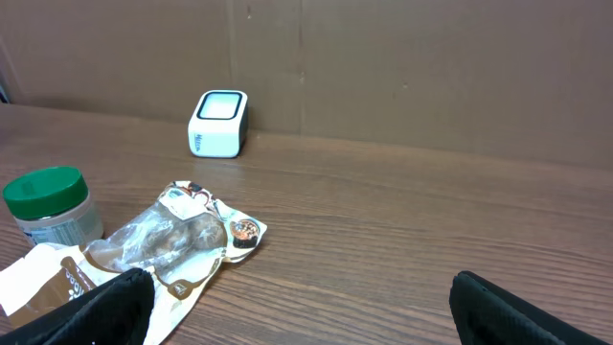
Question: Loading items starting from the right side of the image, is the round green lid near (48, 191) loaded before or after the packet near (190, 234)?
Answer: after

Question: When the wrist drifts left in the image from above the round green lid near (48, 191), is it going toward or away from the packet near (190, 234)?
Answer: away from

